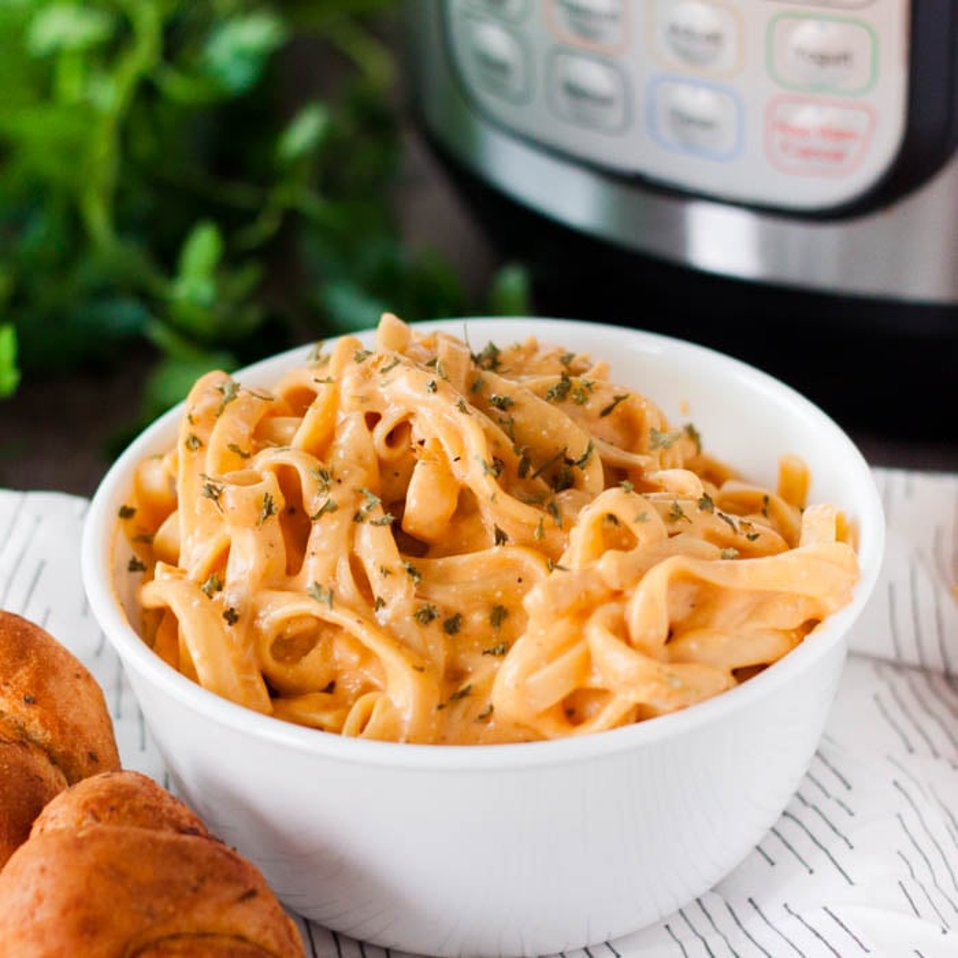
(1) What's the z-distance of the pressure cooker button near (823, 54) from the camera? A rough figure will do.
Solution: 539 mm
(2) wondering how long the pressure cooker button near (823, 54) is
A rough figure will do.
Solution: 25 mm
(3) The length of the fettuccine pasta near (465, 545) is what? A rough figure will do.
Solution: 149 mm
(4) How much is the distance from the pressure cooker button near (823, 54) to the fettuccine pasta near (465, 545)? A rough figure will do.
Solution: 166 mm
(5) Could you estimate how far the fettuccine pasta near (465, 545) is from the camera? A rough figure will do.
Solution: 460 mm
